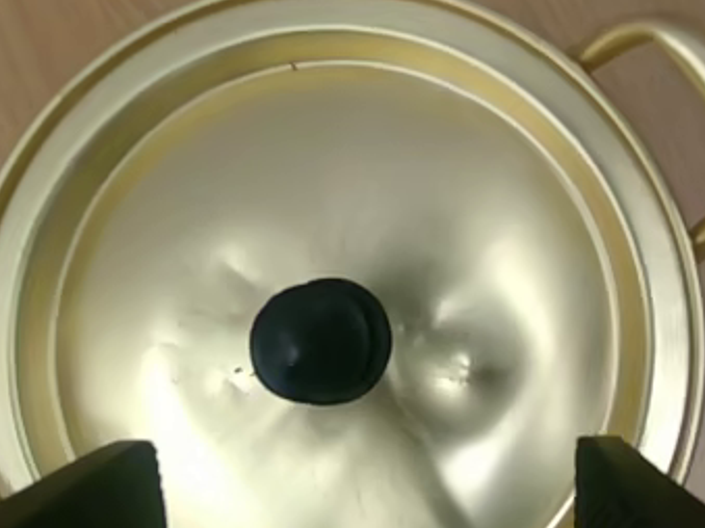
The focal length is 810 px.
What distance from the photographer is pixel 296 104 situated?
0.190 m

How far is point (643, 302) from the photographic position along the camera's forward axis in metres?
0.172

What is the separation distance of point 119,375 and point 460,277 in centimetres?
8.1

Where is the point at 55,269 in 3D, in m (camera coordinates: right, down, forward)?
(-0.068, 0.001, 0.197)

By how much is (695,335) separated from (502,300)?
0.043 meters

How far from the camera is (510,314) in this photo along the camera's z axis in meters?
0.175

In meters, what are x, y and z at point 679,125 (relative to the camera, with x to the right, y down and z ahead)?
(0.102, -0.043, 0.242)

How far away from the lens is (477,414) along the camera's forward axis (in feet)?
0.571

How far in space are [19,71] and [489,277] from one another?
182 millimetres

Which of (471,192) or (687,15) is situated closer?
(471,192)

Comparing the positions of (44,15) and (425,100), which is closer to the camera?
(425,100)

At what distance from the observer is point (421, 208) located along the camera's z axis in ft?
0.593

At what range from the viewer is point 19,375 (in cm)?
19.6

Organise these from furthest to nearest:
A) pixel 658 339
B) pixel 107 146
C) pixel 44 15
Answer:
1. pixel 44 15
2. pixel 107 146
3. pixel 658 339

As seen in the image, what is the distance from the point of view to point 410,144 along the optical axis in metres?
0.184

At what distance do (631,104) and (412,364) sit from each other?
0.124 metres

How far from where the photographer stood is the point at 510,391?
17.4 centimetres

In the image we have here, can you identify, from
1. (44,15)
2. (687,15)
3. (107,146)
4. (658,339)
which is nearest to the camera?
(658,339)

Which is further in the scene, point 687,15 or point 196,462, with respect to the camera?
point 687,15

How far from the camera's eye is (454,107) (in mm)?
184

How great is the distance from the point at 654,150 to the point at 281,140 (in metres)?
0.121

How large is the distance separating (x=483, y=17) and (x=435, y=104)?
23mm

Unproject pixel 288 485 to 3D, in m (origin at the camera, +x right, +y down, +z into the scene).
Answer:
(-0.014, 0.049, 0.180)
